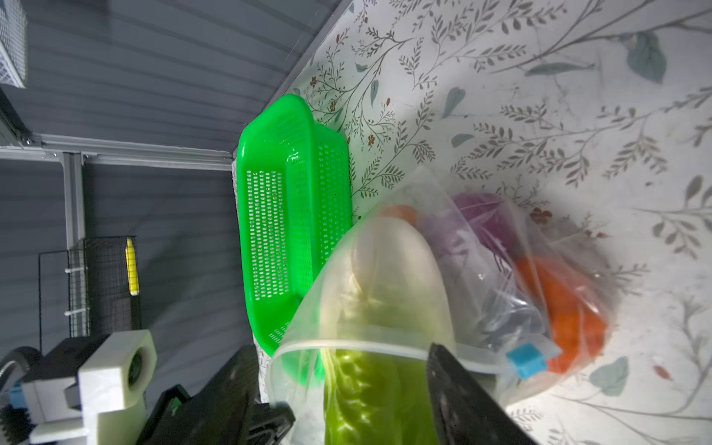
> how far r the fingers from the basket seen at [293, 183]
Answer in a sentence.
The separation between the fingertips and the basket seen at [293, 183] measures 17.7 in.
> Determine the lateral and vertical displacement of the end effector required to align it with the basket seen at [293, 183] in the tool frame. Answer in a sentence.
In the end effector's frame, pointing the fingers straight at the basket seen at [293, 183] calls for a shift of 3.9 in left and 3.4 in down.
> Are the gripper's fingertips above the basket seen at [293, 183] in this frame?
No.
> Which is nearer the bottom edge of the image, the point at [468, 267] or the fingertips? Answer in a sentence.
The fingertips are closer to the bottom edge than the point at [468, 267].
